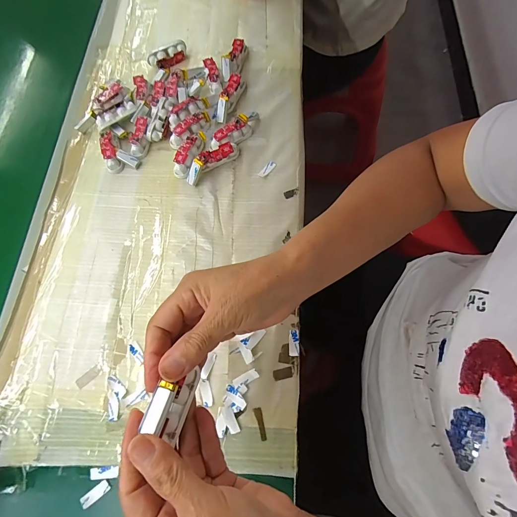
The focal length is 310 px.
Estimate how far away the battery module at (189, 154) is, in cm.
40.3
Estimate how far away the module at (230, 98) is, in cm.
43.3
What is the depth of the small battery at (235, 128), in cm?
41.3
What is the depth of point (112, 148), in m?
0.41
